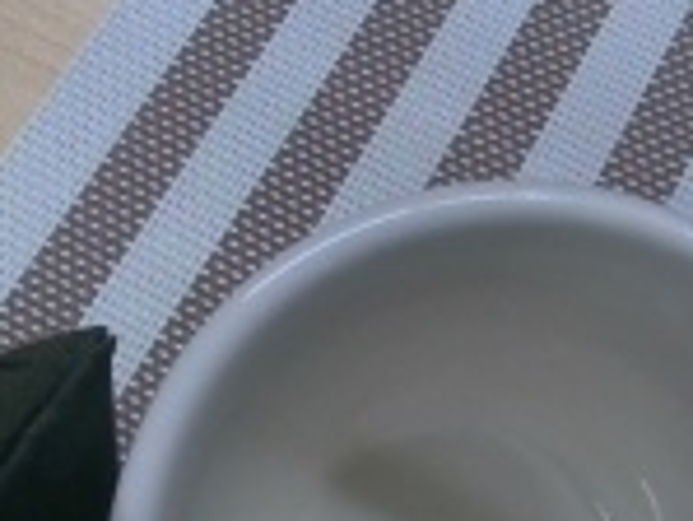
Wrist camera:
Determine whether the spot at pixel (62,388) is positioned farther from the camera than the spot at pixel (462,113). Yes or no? no
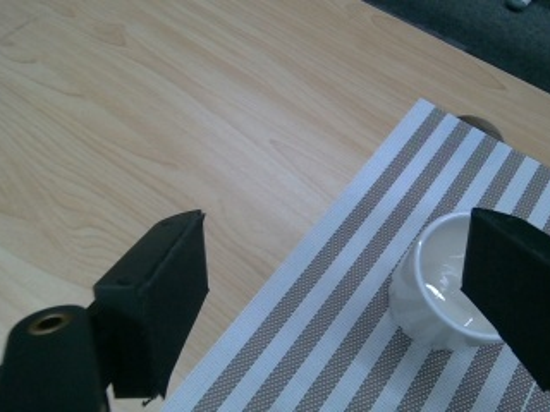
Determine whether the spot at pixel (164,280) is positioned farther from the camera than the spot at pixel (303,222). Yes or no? no
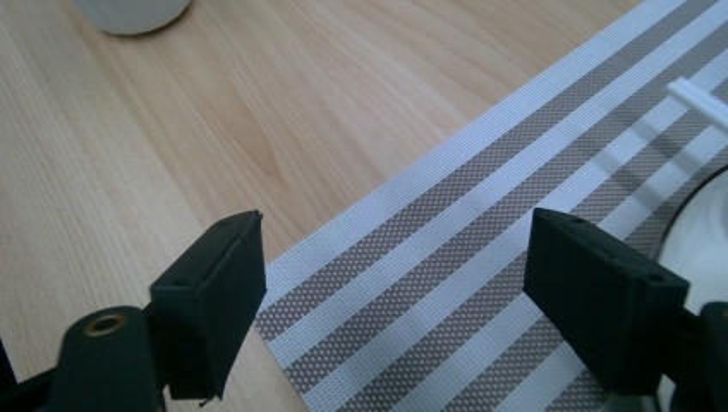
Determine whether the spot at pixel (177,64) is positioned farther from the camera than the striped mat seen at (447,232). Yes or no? yes
